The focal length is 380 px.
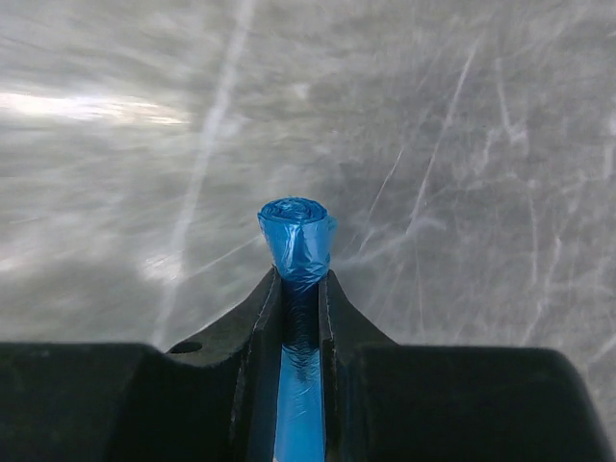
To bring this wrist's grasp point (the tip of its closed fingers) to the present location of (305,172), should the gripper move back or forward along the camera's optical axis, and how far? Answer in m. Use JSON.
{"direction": "forward", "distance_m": 0.050}

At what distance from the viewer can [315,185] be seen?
7.93 inches

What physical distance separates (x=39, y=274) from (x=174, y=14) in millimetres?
150

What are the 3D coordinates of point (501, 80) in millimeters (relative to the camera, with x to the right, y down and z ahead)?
(98, -78, 196)

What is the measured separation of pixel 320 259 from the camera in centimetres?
12.7

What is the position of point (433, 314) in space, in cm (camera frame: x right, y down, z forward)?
(7.3, 5.3, 23.3)

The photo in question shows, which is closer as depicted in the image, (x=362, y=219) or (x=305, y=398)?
(x=305, y=398)

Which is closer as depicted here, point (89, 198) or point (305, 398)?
point (305, 398)

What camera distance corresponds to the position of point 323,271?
0.428 feet

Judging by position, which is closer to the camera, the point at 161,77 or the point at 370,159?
the point at 161,77

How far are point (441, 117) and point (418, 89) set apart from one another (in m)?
0.02

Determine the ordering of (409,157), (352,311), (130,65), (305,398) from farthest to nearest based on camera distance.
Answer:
(409,157) > (130,65) > (305,398) > (352,311)

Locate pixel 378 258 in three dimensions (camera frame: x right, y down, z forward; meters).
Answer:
(0.037, 0.017, 0.218)

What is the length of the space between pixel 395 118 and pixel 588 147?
0.379ft

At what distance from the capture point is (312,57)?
183 mm

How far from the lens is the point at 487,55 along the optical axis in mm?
192

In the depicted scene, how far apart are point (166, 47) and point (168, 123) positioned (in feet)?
0.11

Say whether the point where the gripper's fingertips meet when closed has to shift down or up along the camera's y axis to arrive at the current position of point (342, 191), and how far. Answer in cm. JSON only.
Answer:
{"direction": "up", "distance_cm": 3.9}

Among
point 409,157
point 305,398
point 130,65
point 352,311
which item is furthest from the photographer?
point 409,157

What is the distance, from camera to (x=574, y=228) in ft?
0.74

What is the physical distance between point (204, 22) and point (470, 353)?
0.19m

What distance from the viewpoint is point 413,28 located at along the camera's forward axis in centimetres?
18.4

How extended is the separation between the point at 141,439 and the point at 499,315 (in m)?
0.24

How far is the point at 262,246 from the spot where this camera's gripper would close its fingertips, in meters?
0.06

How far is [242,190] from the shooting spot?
198mm

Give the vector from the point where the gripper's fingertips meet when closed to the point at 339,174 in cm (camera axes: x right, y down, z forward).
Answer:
(1.8, -4.7, 5.2)

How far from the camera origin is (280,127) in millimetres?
191
